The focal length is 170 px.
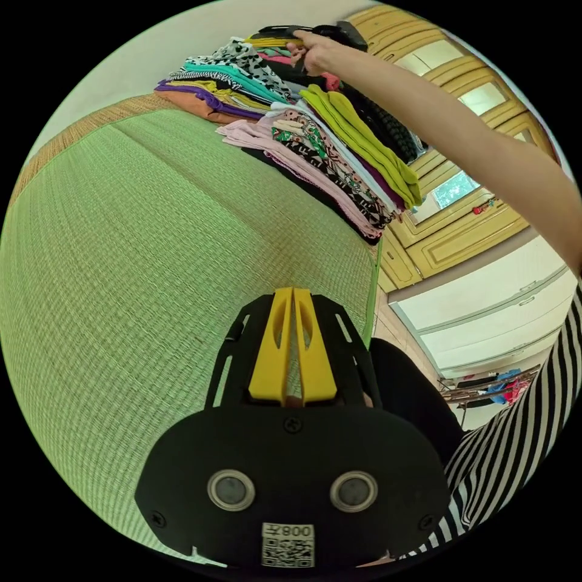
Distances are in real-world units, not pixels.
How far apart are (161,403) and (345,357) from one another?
0.153 meters

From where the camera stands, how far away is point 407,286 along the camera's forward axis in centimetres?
149.2

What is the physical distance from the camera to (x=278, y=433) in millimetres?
45

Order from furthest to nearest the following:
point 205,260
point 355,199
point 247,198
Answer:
point 355,199 → point 247,198 → point 205,260

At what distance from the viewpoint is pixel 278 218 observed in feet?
0.813

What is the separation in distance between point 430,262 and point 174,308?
158.9cm

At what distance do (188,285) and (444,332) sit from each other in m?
2.345

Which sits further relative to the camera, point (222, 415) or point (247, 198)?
point (247, 198)

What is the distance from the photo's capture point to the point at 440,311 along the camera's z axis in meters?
1.380

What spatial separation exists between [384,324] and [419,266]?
662 mm

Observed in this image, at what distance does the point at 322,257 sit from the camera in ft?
0.882

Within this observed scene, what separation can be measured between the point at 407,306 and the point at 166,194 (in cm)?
195.3

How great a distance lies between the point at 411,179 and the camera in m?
0.255

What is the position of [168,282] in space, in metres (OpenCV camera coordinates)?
(-0.122, -0.014, 0.140)

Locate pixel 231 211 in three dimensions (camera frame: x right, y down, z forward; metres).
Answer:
(-0.083, -0.114, 0.204)

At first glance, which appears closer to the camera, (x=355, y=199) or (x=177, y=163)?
(x=177, y=163)

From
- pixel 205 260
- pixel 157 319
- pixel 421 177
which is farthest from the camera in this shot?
pixel 421 177

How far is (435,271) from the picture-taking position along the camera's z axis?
1140mm

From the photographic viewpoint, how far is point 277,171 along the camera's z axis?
303mm

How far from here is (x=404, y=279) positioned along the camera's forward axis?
139.8cm

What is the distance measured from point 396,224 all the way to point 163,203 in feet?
4.359

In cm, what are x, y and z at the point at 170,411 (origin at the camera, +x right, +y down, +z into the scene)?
(-10.5, 9.8, 10.3)
